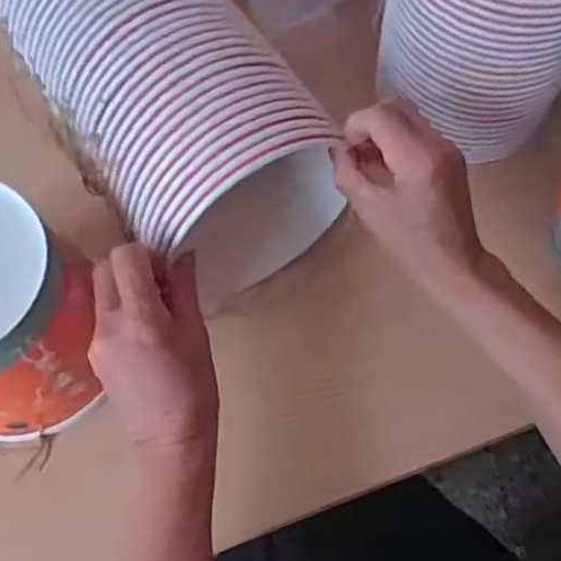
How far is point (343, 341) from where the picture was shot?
501 millimetres

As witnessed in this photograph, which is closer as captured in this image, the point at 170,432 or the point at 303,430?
the point at 170,432

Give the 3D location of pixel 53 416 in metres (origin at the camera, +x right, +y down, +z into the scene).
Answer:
(-0.168, 0.102, 0.495)

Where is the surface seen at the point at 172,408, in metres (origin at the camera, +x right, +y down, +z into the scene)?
(-0.064, 0.078, 0.395)

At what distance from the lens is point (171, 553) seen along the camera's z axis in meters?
0.378

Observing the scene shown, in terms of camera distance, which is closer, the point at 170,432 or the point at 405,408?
the point at 170,432

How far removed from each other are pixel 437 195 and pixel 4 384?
11.85 inches

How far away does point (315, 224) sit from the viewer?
1.734 ft

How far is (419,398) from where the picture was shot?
1.567 ft

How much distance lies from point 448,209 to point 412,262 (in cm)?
4.0

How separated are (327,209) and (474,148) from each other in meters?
0.142

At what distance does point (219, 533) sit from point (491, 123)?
0.384 meters

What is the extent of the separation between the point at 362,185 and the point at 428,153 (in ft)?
0.193

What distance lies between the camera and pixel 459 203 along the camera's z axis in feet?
1.356

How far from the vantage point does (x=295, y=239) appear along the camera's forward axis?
1.726 ft

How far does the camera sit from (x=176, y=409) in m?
0.395

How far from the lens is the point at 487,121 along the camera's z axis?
21.15 inches

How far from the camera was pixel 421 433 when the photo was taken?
0.474 metres

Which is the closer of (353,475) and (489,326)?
(489,326)

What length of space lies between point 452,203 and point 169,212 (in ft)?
0.633

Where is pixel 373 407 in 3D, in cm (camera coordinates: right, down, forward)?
(7.1, 9.7, 48.7)
